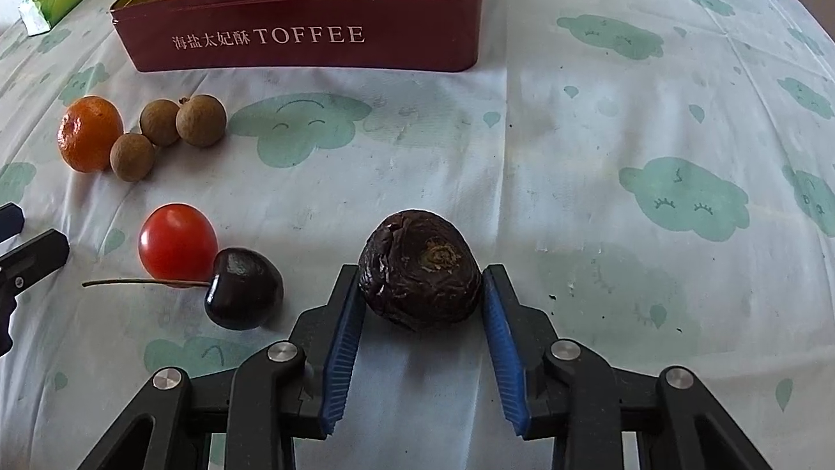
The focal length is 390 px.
The span of the wrinkled dark fruit from edge to edge is 0.035 m.
The wrinkled dark fruit sits 0.108 m from the camera.
